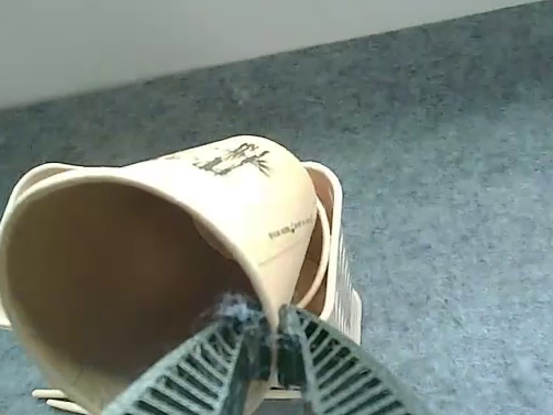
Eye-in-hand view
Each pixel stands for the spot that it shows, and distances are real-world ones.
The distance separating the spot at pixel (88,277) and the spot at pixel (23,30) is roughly 35.6 centimetres.
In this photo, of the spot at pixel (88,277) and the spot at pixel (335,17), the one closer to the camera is the spot at pixel (88,277).
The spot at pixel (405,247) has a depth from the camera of 34.8 centimetres.
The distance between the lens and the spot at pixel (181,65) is 46.9 centimetres.
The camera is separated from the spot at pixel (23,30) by 43.0 centimetres.
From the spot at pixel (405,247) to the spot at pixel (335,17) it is 21.3 centimetres.
